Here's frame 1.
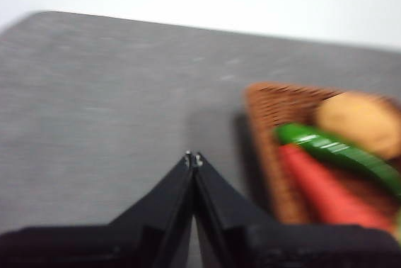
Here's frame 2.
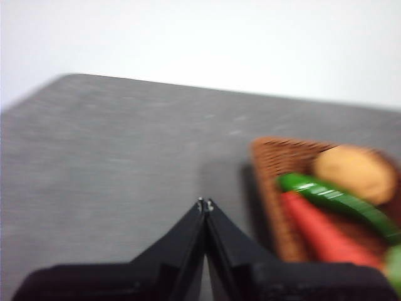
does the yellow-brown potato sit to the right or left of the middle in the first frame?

right

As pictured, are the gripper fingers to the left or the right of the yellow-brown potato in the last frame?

left

